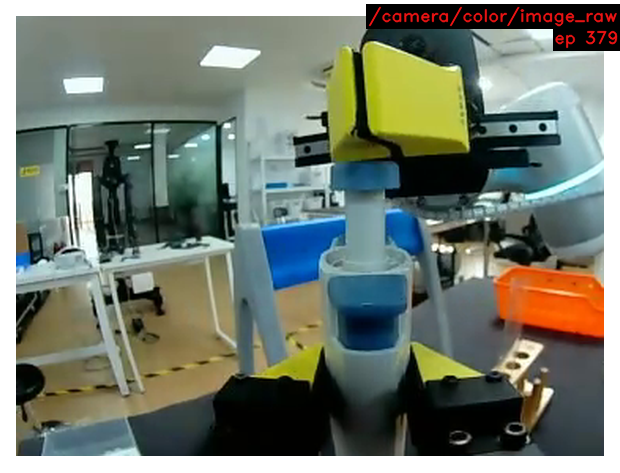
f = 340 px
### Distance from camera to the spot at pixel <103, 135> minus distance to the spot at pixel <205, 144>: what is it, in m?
-1.07

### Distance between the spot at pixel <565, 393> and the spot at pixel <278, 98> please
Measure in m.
5.34

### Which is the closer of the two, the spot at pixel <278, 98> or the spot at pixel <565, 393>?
spot at pixel <565, 393>

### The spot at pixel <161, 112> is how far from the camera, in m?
5.17

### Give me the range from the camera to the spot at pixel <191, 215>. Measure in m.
5.79

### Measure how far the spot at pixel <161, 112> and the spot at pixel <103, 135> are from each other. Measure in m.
1.12

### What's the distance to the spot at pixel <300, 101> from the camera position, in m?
5.23

